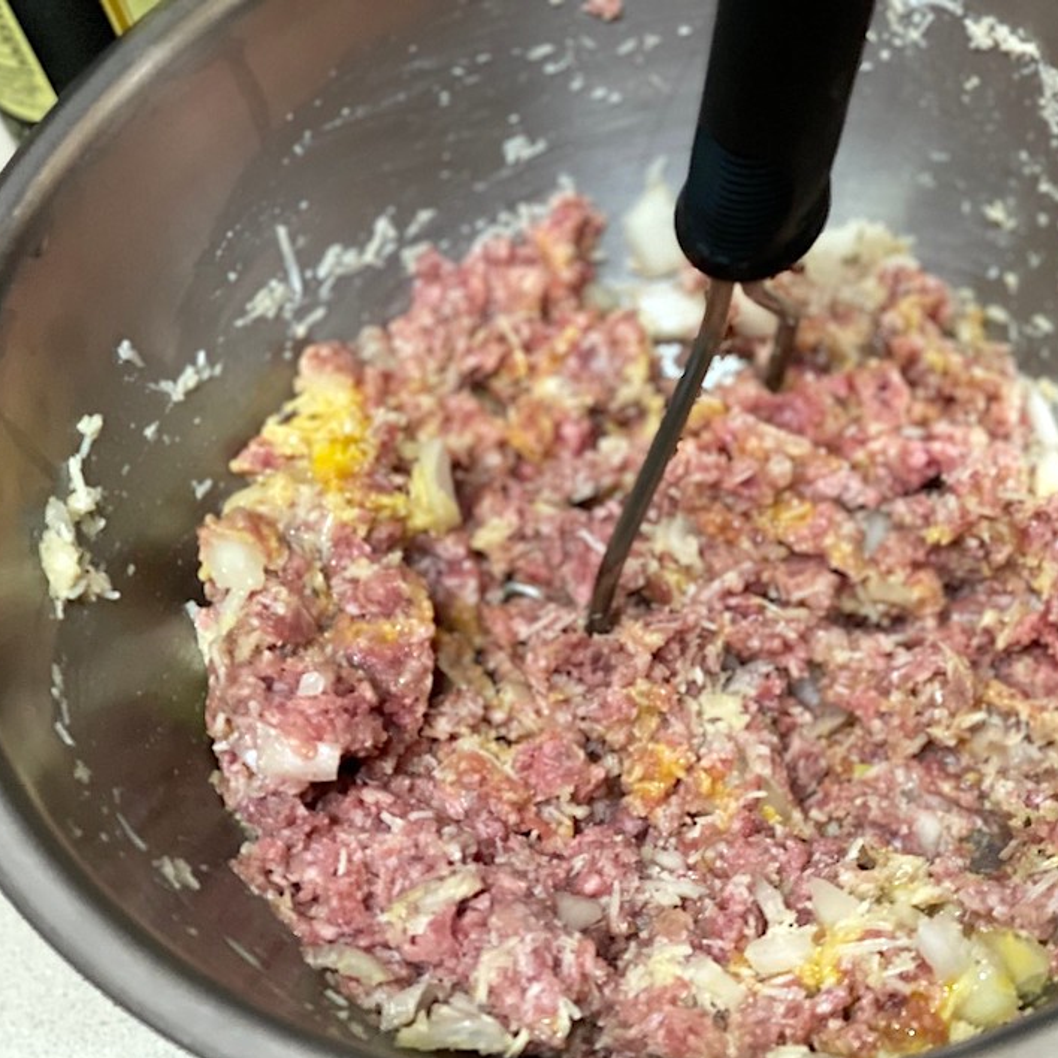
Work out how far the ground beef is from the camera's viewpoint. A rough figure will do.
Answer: Roughly 444 mm
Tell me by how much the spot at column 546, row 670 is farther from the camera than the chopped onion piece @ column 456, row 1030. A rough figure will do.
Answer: Roughly 63 mm
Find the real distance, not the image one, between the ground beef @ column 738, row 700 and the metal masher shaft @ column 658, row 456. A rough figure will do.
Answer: Roughly 58 mm
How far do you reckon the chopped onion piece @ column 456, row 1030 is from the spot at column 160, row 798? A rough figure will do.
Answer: Roughly 76 mm
